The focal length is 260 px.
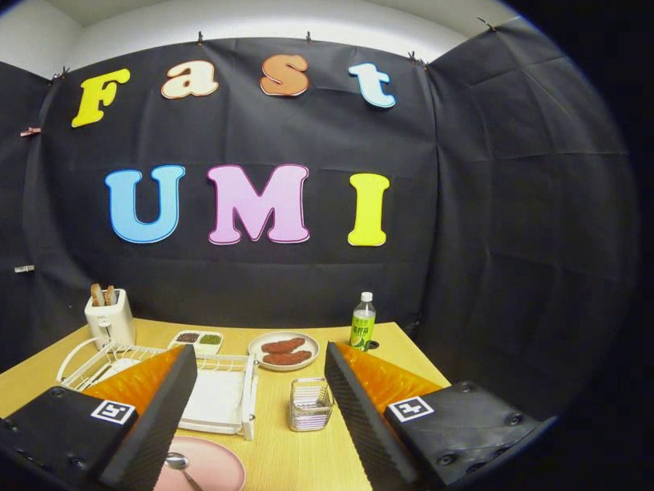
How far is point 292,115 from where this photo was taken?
2.800 feet

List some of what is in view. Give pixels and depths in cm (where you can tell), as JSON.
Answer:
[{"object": "pink plate", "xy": [210, 468]}, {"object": "small clear wire basket", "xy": [310, 405]}, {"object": "wooden table", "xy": [299, 464]}, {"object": "green-labelled bottle", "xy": [362, 322], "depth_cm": 65.8}, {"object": "white dish rack", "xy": [227, 391], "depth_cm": 47.0}]

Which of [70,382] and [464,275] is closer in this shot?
[70,382]

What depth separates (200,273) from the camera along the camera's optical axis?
0.835 m

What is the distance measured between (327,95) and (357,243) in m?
0.673

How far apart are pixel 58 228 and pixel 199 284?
69.9 centimetres

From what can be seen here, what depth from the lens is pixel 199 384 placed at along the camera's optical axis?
0.478 m

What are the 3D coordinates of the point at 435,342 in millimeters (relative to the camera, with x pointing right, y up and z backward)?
(510, -481, -1034)

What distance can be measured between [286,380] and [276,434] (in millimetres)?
195

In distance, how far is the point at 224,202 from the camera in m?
0.826

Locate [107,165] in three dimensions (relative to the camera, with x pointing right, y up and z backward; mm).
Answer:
(-796, 354, -684)

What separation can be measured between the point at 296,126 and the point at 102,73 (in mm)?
984

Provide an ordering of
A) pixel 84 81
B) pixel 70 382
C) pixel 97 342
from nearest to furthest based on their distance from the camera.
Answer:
pixel 70 382 → pixel 97 342 → pixel 84 81

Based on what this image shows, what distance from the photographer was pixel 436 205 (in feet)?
3.461

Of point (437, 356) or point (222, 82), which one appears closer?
point (222, 82)

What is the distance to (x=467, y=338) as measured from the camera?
0.891 metres

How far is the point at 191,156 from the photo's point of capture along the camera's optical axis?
77.7cm

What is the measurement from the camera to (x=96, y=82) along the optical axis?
0.585 metres
